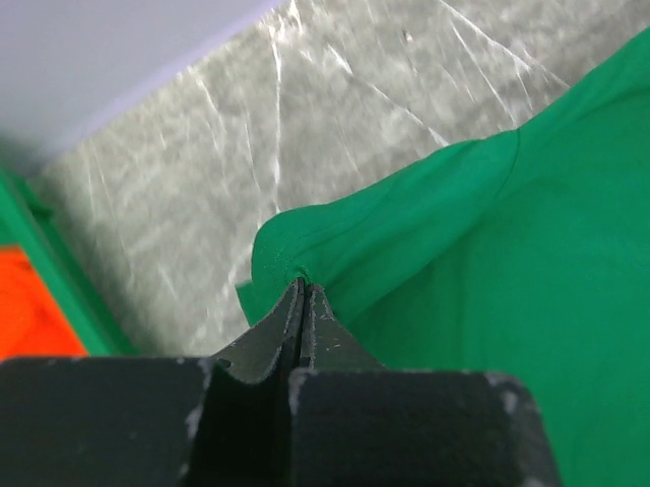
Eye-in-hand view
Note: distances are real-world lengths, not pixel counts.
How much distance lies between the point at (515,429) and the point at (274,118), point to point? A rough figure will do.
32cm.

How much distance lies between the point at (233,225) and the point at (480,68), point to point? A rough figure will do.
24cm.

How much distance lies between the point at (192,181) and the point at (289,341), point to point? A rough figure will do.
25cm.

From where this photo was taken, how far away is the point at (192,181)? A rough figure will do.
31cm.

Let me know the depth of the point at (515,429). A rough figure will do.
3cm.

